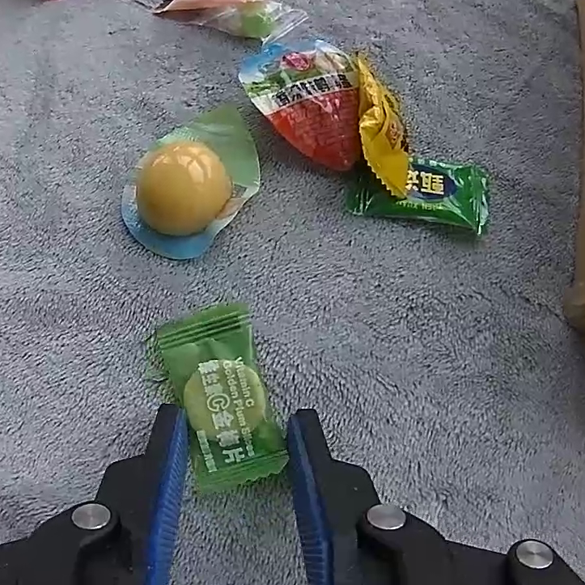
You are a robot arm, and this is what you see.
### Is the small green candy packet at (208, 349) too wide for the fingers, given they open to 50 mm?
nope

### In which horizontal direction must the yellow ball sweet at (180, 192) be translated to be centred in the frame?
right

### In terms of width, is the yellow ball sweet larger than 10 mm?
yep

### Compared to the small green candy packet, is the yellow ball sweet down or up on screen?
up

